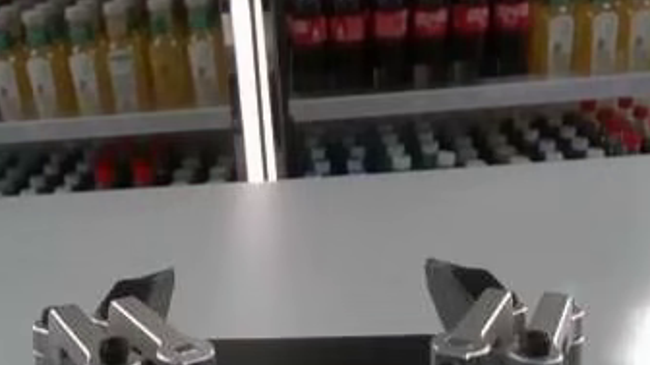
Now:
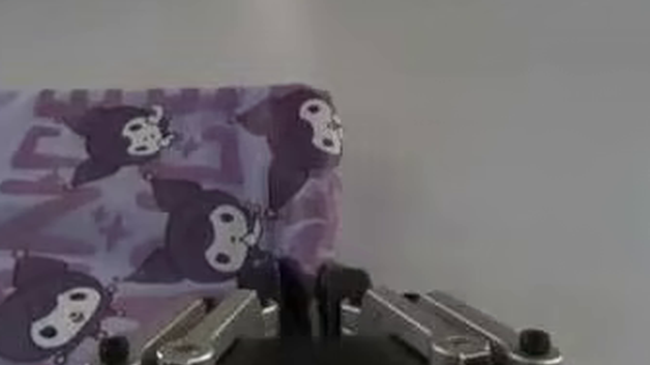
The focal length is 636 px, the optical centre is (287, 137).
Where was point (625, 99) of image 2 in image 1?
[525, 257]
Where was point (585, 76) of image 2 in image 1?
[499, 244]
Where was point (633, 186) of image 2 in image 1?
[531, 307]
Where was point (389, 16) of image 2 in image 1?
[366, 208]
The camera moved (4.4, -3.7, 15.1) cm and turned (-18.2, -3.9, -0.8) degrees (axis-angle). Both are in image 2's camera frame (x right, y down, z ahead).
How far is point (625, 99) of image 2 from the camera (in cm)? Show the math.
Same point in image 1: (525, 257)
Lens distortion: small
Corrected for the turn = (525, 257) rotated by (18.2, 3.9, 0.8) degrees = (573, 57)
Disparity in x = 573 - 625 = -52 px
Pixels from centre = 573 - 287 = 286 px
Depth = (focal length * move right - pixels from centre * move ahead) / disparity = (636 * 4.4 - 286 * 15.1) / (-52) = (2798.4 - 4318.6) / (-52) = -1520.2 / (-52) = 29.2 cm
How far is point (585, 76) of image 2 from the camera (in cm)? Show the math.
Same point in image 1: (499, 244)
Lens distortion: small
Corrected for the turn = (499, 244) rotated by (18.2, 3.9, 0.8) degrees = (548, 44)
Disparity in x = 548 - 585 = -37 px
Pixels from centre = 548 - 287 = 261 px
Depth = (focal length * move right - pixels from centre * move ahead) / disparity = (636 * 4.4 - 261 * 15.1) / (-37) = (2798.4 - 3941.1) / (-37) = -1142.7 / (-37) = 30.9 cm
